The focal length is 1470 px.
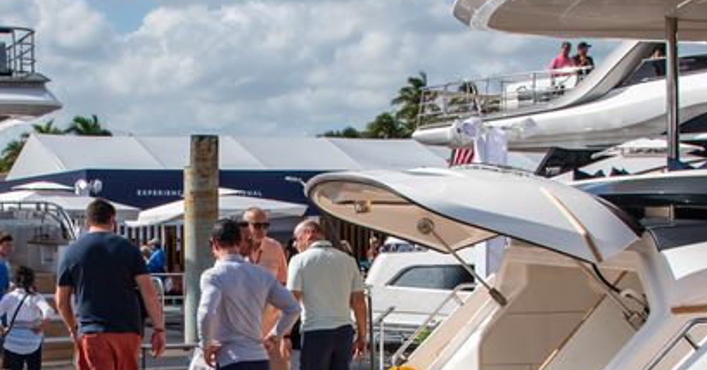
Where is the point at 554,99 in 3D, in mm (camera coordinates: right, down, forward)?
(3050, -1307, 22905)

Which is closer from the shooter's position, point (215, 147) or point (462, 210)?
point (462, 210)

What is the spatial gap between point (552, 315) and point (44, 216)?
12.5 m

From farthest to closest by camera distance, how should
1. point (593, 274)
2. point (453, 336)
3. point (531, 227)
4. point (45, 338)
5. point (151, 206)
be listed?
point (151, 206)
point (45, 338)
point (453, 336)
point (593, 274)
point (531, 227)

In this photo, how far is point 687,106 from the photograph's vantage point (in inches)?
781

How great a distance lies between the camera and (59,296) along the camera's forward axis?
8525mm

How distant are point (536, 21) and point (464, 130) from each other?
6.92 meters

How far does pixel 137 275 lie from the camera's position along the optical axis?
840cm

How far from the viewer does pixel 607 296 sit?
8389mm

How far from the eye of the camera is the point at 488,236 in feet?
27.6

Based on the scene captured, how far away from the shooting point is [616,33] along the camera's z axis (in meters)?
10.7

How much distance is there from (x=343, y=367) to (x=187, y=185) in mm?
7086

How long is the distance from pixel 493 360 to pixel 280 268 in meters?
2.06

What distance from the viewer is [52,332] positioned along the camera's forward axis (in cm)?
1540

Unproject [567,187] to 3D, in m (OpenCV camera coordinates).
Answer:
(1.06, 0.01, 7.47)

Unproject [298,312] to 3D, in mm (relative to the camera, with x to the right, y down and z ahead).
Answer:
(-312, 716, 8256)

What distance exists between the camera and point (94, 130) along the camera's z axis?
76.8 meters

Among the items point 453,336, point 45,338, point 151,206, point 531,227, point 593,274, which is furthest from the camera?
point 151,206

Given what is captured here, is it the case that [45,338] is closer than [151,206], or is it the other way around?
[45,338]

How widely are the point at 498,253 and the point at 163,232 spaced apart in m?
13.9

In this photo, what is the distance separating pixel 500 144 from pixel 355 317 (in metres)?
7.32

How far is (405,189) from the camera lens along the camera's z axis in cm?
728

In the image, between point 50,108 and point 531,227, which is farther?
point 50,108
